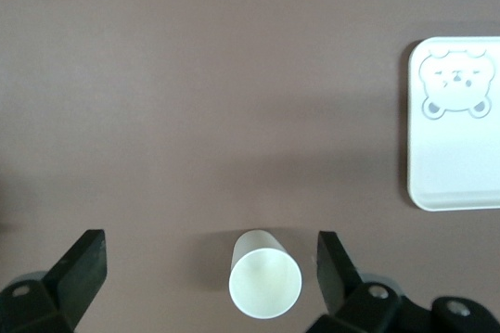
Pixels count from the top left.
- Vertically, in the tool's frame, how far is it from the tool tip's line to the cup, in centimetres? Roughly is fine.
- down by 16 centimeters
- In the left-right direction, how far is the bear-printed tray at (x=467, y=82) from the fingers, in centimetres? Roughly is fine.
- right by 31 centimeters
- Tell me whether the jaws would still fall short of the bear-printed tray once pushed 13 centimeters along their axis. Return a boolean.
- true
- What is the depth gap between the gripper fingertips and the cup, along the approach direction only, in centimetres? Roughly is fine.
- 24 centimeters
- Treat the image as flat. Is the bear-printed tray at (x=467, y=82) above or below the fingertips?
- above
